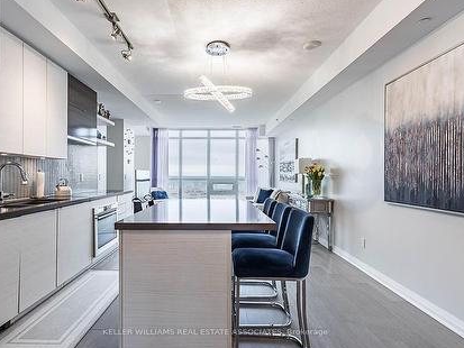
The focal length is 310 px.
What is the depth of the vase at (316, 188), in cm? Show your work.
Edge pixels: (317, 179), (317, 196)
Physical span ≈ 28.0 cm
Apparent span = 196 - 179 = 17 px
Depth = focal length * physical span / apparent span = 310 * 28.0 / 17 = 510.6 cm
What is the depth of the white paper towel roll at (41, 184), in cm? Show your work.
Edge pixels: (40, 170), (39, 197)
Physical span ≈ 29.4 cm
Apparent span = sqrt((40 - 39)^2 + (197 - 170)^2) = 27 px
Depth = focal length * physical span / apparent span = 310 * 29.4 / 27 = 337.6 cm
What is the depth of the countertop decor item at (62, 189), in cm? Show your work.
Edge pixels: (63, 177), (63, 198)
Physical span ≈ 23.9 cm
Apparent span = 198 - 177 = 21 px
Depth = focal length * physical span / apparent span = 310 * 23.9 / 21 = 352.8 cm
